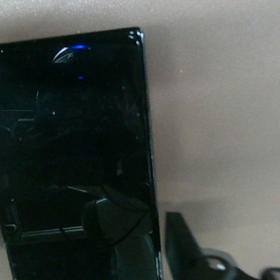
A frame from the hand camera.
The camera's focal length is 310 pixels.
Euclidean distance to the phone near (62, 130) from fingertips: 6 cm
